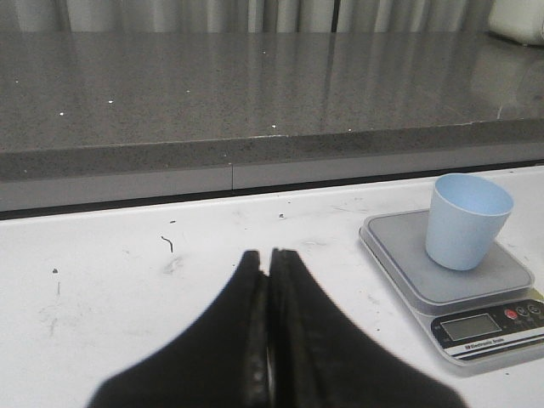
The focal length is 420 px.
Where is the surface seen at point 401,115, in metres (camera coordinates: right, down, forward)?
(0.203, -0.110, 0.660)

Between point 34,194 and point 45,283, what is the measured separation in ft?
0.47

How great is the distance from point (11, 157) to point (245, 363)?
0.54 meters

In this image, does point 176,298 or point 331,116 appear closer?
point 176,298

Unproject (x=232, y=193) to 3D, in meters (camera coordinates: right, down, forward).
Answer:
(-0.059, 0.012, 0.615)

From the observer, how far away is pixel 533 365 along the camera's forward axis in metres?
0.39

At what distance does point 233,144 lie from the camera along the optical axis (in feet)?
1.85

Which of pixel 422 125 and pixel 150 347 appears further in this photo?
pixel 422 125

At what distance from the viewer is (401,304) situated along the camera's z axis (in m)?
0.45

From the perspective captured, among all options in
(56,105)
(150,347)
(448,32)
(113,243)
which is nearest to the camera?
(150,347)

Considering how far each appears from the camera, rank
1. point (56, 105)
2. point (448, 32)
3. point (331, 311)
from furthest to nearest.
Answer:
point (448, 32), point (56, 105), point (331, 311)

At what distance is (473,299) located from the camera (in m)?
0.41

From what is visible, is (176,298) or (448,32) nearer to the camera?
(176,298)

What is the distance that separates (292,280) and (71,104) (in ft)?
2.07

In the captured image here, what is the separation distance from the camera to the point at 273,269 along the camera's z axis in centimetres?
11.7

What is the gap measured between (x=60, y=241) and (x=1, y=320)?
121 mm

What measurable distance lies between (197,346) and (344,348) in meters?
0.03

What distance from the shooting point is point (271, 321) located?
105mm

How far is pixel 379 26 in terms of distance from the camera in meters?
1.21

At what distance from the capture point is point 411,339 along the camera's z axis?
1.344 feet

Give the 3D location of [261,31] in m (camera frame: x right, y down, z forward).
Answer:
(-0.031, -0.421, 1.144)

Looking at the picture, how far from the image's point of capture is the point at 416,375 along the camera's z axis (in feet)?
0.21

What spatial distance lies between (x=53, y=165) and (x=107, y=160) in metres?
0.06
